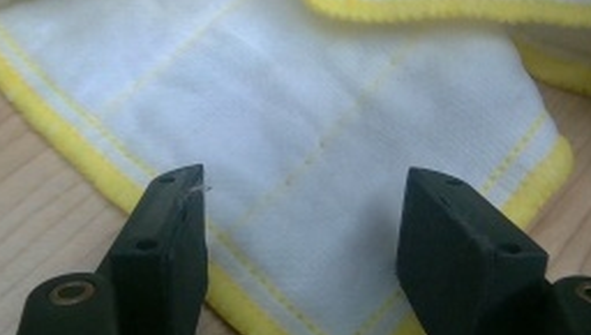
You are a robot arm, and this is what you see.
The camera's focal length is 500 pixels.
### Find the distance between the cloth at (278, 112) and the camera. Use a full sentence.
Looking through the camera, the cloth at (278, 112) is about 123mm away.

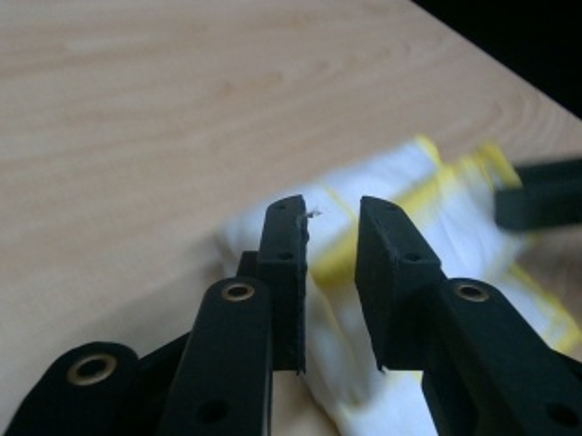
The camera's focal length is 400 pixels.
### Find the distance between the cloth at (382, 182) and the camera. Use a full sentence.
Looking through the camera, the cloth at (382, 182) is about 182mm away.

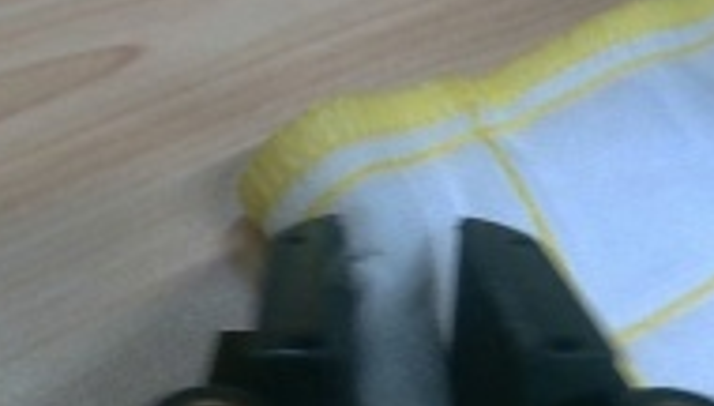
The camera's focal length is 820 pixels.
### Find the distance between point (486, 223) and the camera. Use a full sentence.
Looking through the camera, point (486, 223) is about 98mm away.

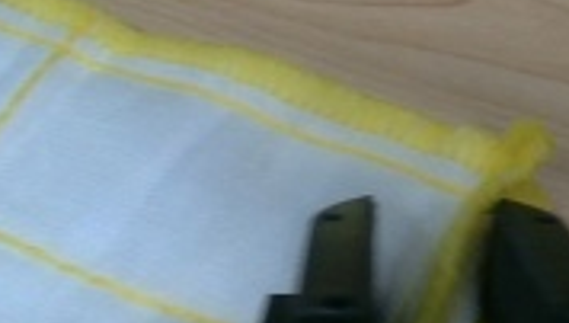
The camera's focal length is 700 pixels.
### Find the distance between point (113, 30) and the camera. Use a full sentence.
Looking through the camera, point (113, 30) is about 132mm away.

